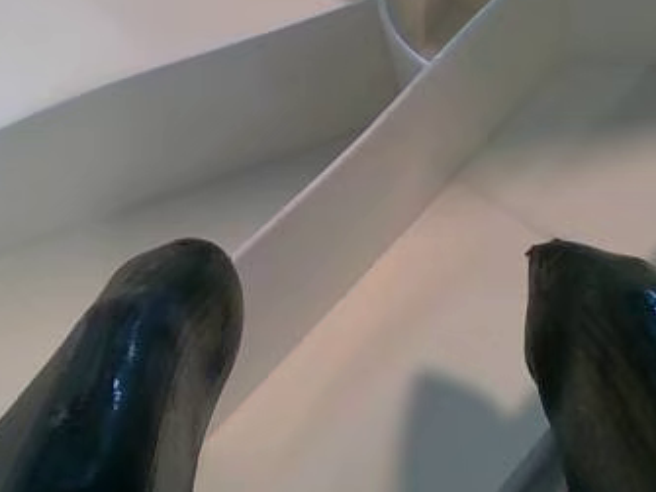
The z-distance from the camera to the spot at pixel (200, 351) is 0.08 metres.
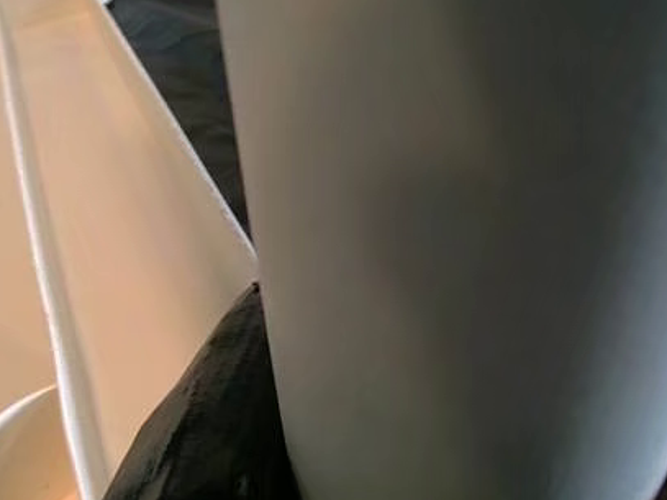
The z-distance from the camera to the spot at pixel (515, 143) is 0.04 metres.
